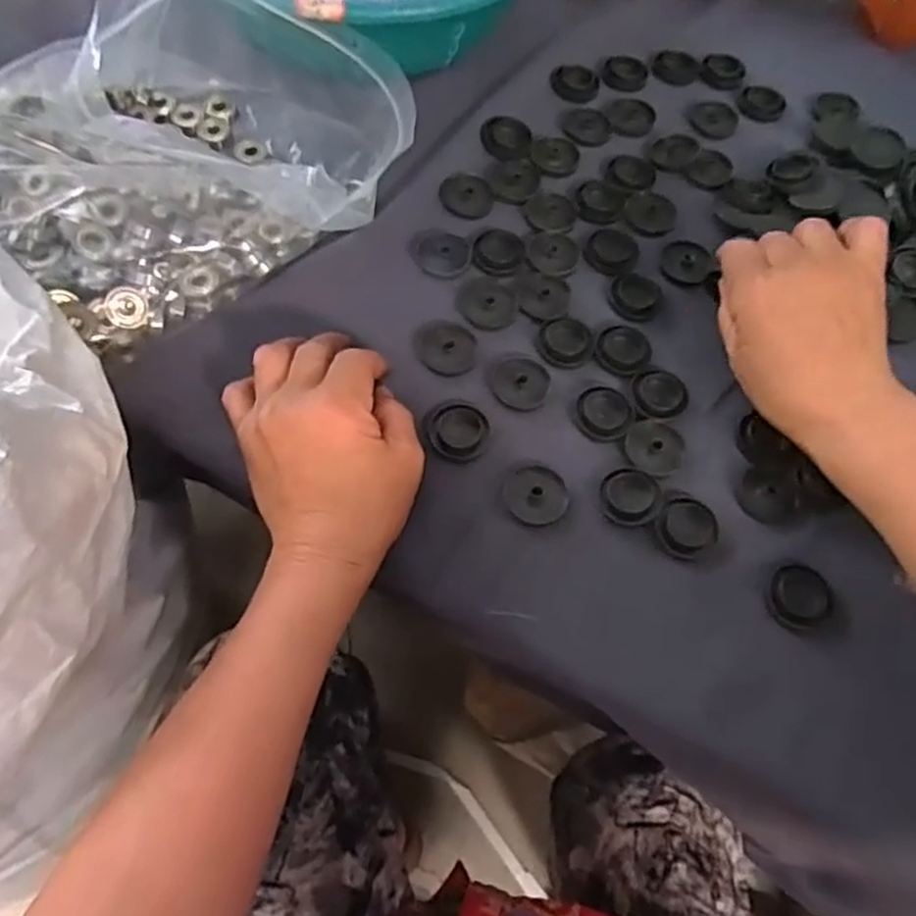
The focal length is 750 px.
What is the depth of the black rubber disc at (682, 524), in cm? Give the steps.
Endpoints: (654, 527), (718, 527)
True size ≈ 3.3 cm
Size in the image = 718 - 654 = 64 px
Distance = focal length * true size / size in the image = 750 * 3.3 / 64 = 38.7 cm
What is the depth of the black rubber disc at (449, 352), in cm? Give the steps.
Endpoints: (414, 348), (476, 348)
True size ≈ 3.5 cm
Size in the image = 476 - 414 = 62 px
Distance = focal length * true size / size in the image = 750 * 3.5 / 62 = 42.3 cm
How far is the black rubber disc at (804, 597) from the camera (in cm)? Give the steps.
Endpoints: (767, 598), (833, 598)
True size ≈ 3.3 cm
Size in the image = 833 - 767 = 66 px
Distance = focal length * true size / size in the image = 750 * 3.3 / 66 = 37.5 cm
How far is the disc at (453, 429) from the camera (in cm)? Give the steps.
Endpoints: (424, 430), (489, 430)
True size ≈ 3.5 cm
Size in the image = 489 - 424 = 65 px
Distance = focal length * true size / size in the image = 750 * 3.5 / 65 = 40.4 cm
